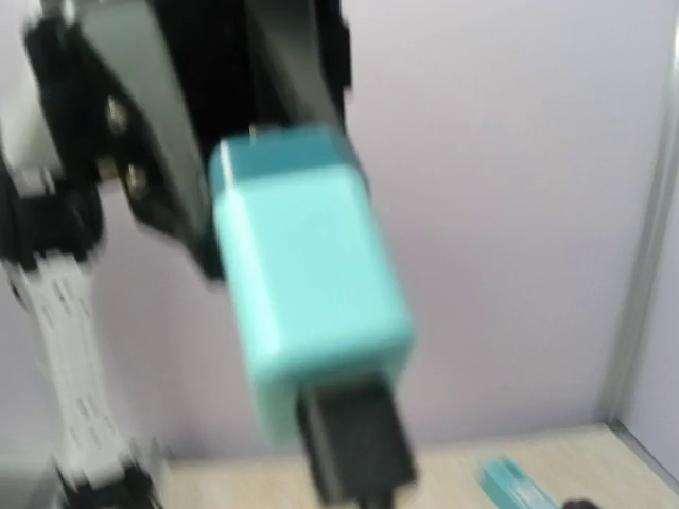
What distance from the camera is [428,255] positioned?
71.9 centimetres

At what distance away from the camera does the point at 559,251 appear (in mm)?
759

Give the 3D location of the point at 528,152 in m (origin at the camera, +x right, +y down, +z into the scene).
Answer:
(0.263, -0.139, 0.702)

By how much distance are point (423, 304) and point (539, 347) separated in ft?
0.713

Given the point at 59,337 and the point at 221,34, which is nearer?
the point at 221,34

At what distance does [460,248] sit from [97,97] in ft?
2.059

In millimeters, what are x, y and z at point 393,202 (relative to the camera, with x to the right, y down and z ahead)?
(75, -67, 687)

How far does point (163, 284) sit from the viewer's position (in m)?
0.663

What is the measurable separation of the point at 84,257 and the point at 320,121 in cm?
39.1

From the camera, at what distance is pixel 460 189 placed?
0.699m

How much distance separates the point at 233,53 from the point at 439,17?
1.808 ft

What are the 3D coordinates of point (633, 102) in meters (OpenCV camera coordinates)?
(0.436, -0.222, 0.711)

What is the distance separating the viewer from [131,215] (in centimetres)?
62.8

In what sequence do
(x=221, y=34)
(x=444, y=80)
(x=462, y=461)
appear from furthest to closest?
(x=462, y=461), (x=444, y=80), (x=221, y=34)

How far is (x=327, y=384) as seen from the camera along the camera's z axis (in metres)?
0.073

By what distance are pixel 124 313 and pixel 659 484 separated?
0.792m

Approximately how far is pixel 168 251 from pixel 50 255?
233 millimetres

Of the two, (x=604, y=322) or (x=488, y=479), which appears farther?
(x=604, y=322)

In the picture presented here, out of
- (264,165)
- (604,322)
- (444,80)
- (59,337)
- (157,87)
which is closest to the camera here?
(264,165)

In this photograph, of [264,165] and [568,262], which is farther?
[568,262]

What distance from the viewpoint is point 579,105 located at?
696 millimetres

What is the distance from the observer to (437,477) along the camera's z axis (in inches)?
27.99

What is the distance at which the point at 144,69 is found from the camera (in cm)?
11.8
